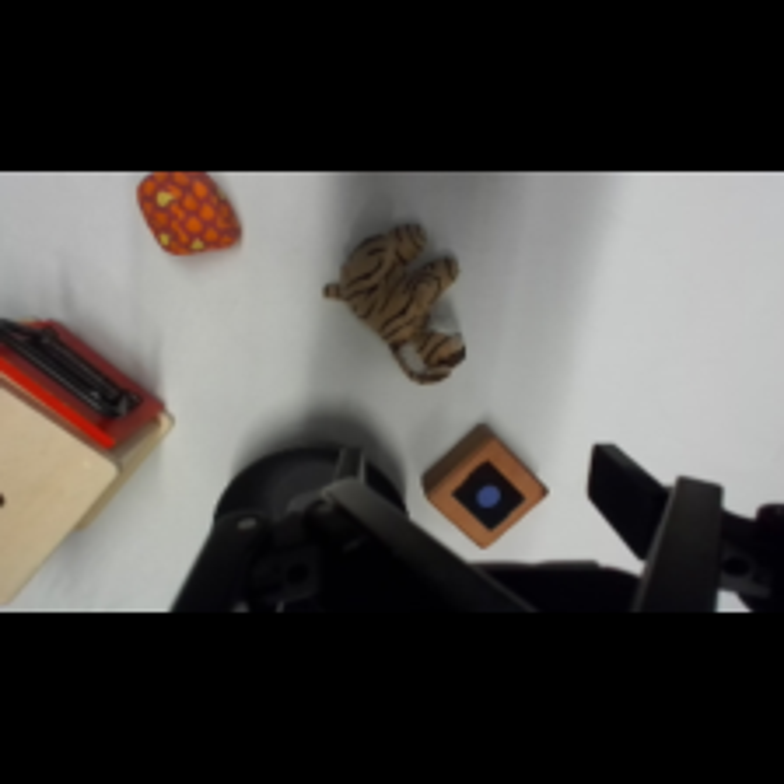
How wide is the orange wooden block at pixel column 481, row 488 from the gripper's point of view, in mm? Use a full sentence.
The physical width of the orange wooden block at pixel column 481, row 488 comes out to 88 millimeters.
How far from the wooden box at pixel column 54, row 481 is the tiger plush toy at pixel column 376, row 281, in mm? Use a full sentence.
Measured in 3D, the distance from the tiger plush toy at pixel column 376, row 281 to the wooden box at pixel column 54, row 481 is 274 millimeters.
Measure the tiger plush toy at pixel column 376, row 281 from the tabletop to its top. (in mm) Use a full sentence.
The tiger plush toy at pixel column 376, row 281 stands 76 millimeters high.
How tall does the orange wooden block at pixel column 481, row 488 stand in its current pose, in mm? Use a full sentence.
In this pose, the height of the orange wooden block at pixel column 481, row 488 is 37 millimeters.
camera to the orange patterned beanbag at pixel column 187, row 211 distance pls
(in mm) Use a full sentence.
The distance between the lens and the orange patterned beanbag at pixel column 187, row 211 is 310 millimeters.
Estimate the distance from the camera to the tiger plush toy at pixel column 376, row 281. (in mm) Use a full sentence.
From where the picture was taken, the tiger plush toy at pixel column 376, row 281 is about 330 millimeters away.
